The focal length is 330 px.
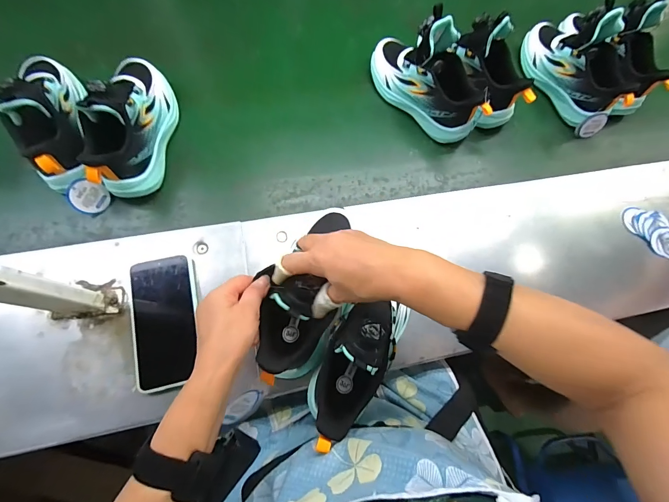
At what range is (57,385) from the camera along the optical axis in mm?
418

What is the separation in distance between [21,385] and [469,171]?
685 millimetres

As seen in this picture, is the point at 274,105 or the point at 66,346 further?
the point at 274,105

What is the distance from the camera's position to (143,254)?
17.80 inches

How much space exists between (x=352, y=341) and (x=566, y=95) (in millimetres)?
575

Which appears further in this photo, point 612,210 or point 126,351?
point 612,210

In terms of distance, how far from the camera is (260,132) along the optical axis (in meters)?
0.564

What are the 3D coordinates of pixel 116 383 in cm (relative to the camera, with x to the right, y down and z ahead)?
(-26.0, 15.9, 41.1)

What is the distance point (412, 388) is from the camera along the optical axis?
0.436m

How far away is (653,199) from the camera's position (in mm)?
498

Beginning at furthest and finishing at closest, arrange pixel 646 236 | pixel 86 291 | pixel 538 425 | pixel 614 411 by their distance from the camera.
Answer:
pixel 538 425 > pixel 646 236 > pixel 86 291 > pixel 614 411

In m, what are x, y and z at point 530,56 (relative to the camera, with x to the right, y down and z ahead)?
(0.361, -0.356, 0.580)

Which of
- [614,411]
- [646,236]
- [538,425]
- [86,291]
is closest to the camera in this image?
[614,411]

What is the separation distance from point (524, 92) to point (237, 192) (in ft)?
1.543

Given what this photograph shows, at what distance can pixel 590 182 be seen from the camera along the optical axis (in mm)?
523

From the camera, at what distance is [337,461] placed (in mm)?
302

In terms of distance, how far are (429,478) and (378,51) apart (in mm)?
596

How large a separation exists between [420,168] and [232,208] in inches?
12.25

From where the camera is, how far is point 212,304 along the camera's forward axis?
1.089 feet

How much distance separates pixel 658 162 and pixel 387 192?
0.487m

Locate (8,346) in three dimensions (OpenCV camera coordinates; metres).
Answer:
(-0.392, 0.116, 0.423)

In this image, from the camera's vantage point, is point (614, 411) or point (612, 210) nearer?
point (614, 411)

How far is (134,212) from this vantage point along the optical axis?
49.2cm
